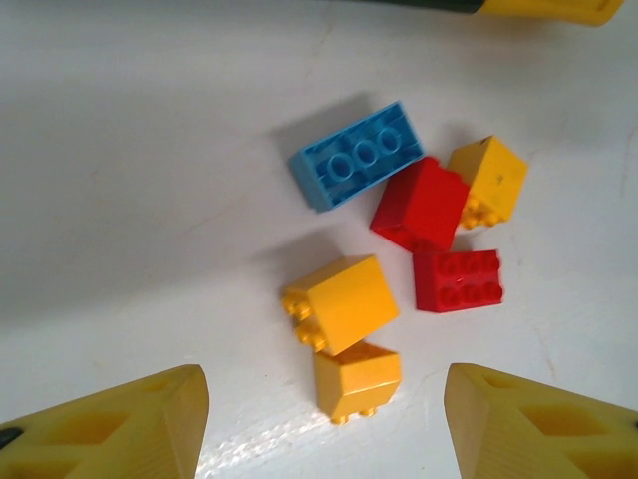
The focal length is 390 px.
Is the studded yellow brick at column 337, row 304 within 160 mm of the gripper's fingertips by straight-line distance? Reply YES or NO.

YES

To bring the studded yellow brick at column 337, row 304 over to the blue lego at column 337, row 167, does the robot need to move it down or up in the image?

up

